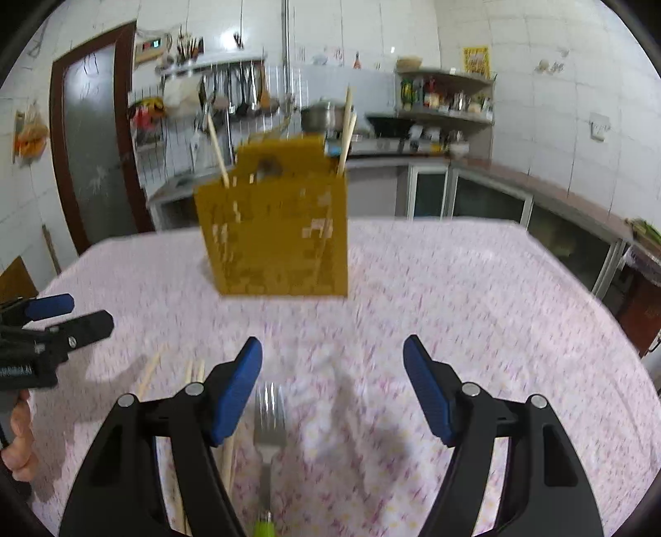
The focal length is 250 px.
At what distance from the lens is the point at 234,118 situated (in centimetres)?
111.1

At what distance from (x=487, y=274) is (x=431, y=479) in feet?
0.864

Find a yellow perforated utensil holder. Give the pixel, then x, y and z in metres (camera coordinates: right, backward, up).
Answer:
[277, 236], at (-0.051, -0.239, 0.034)

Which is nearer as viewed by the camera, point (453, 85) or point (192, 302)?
point (192, 302)

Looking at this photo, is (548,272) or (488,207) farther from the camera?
(488,207)

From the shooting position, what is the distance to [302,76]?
1.200 m

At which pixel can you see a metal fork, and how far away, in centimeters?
[269, 417], 15.7 centimeters

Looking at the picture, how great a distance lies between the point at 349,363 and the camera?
0.654ft

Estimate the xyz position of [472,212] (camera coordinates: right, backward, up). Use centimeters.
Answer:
(80.7, -126.8, 33.5)

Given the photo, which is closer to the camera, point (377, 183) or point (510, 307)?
point (510, 307)

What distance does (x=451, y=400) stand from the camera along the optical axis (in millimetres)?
69

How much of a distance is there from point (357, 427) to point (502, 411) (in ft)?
0.375

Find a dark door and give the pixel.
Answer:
(95, 141)

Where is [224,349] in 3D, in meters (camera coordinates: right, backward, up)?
(-0.098, -0.212, -0.072)

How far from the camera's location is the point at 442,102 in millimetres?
1370

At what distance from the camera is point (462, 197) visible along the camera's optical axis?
4.246 ft

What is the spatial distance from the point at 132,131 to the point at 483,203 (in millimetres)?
1994

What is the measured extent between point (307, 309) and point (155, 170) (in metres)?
1.443

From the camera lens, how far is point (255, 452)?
0.133 metres

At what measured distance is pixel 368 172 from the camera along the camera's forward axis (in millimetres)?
1158
